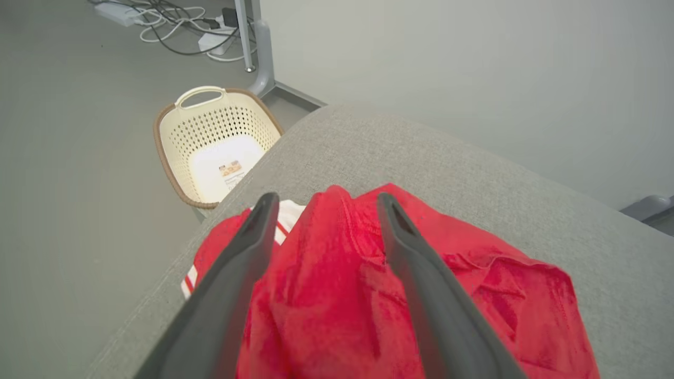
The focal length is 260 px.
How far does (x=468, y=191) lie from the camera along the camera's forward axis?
27.3 cm

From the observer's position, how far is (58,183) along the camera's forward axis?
0.651 metres

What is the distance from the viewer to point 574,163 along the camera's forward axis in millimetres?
507

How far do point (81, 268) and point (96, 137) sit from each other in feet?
1.449

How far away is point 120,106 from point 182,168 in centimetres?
50.7

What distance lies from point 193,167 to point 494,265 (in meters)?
0.672

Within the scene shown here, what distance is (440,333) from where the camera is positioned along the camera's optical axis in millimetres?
57

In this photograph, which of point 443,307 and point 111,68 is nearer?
point 443,307

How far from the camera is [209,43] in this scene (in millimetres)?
1017

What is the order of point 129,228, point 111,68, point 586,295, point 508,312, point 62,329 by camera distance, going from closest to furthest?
point 508,312 < point 586,295 < point 62,329 < point 129,228 < point 111,68

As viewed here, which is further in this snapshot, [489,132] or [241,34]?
[241,34]

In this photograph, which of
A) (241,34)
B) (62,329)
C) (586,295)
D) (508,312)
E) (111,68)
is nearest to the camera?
(508,312)

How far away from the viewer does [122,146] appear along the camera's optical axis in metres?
0.764

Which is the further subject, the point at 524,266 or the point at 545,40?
the point at 545,40

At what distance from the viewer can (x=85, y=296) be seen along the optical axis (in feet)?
1.691

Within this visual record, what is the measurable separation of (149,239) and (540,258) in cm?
73.1

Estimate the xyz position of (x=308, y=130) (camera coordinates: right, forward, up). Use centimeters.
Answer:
(-3.4, 32.4, 6.7)

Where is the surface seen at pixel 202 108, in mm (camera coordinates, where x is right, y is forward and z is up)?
(-339, 649, 193)

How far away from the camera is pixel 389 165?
0.284 metres

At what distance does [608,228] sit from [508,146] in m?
0.327

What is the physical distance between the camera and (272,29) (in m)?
0.666

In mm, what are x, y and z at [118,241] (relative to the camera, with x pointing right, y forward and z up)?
(-516, 593, -139)

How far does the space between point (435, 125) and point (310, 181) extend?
45.9cm
